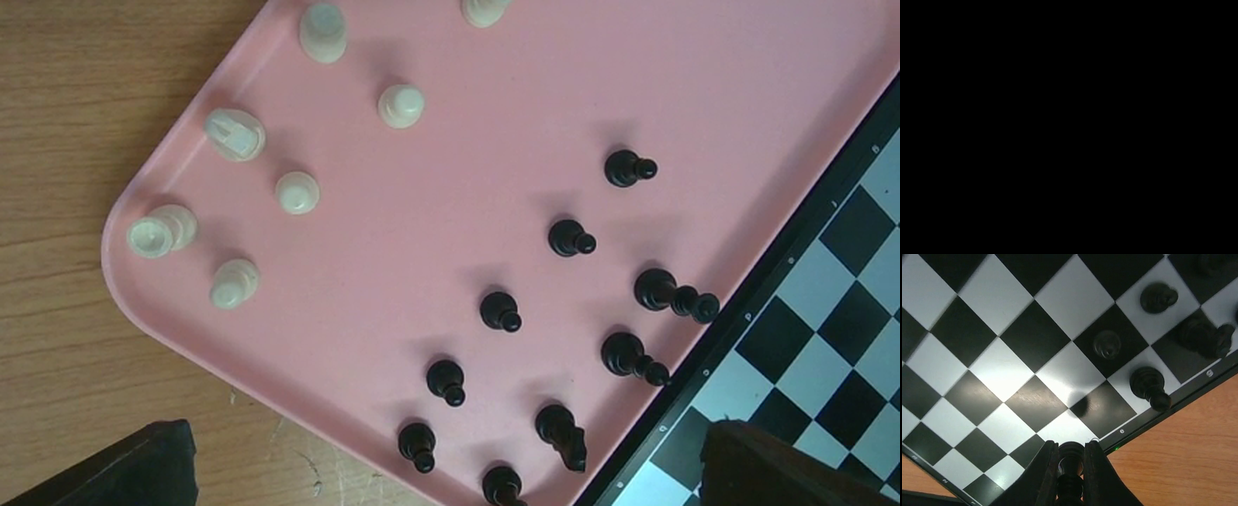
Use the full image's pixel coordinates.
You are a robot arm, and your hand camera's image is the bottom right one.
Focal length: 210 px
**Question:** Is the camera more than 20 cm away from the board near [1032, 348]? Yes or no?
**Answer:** no

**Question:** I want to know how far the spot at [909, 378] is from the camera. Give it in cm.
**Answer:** 14.1 cm

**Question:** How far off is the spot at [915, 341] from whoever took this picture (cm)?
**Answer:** 13.0 cm

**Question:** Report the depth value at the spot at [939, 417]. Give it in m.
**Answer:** 0.150 m

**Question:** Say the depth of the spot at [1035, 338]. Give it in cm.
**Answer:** 12.2 cm

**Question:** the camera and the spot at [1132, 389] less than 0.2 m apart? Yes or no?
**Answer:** yes

